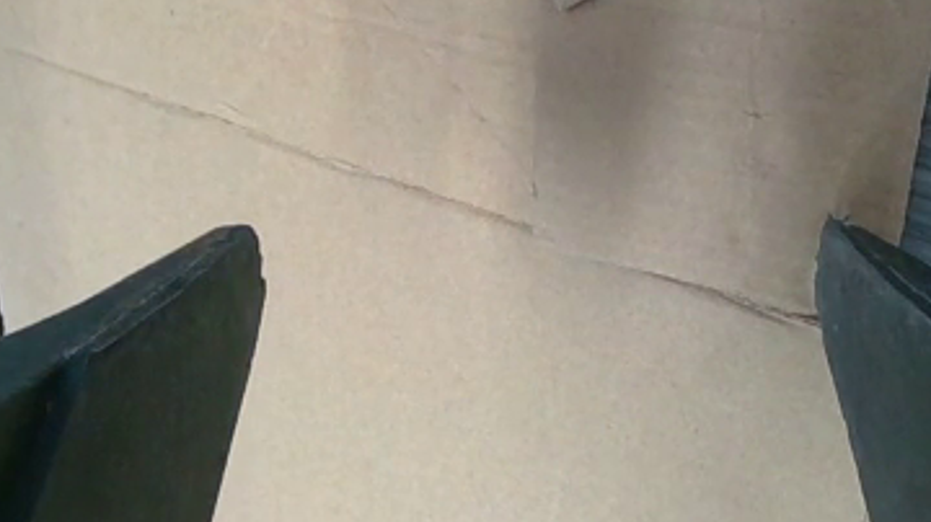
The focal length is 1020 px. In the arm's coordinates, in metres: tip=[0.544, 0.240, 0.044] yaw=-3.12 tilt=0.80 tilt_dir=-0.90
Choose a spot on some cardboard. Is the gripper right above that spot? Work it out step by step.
Cardboard: at (544, 484)
Where the gripper would land: (617, 189)
Gap right in the picture ≈ -0.017 m
Gap up in the picture ≈ -0.067 m
Picture right, in the arm's axes = (cos(yaw), sin(yaw)) = (cos(-3.12), sin(-3.12)) = (-1.000, -0.022)
Picture up, in the arm's axes = (-sin(yaw), cos(yaw)) = (0.022, -1.000)
Move = gap right · picture right + gap up · picture up = -0.017 · (-1.000, -0.022) + (-0.067) · (0.022, -1.000) = (0.016, 0.067) m
New position = tip + move = (0.544, 0.240) + (0.016, 0.067) = (0.560, 0.307) m
Length of the move = √(0.016² + 0.067²) = 0.069 m
Lined up (within 0.02 m)? 0.069 ≥ 0.02, so no
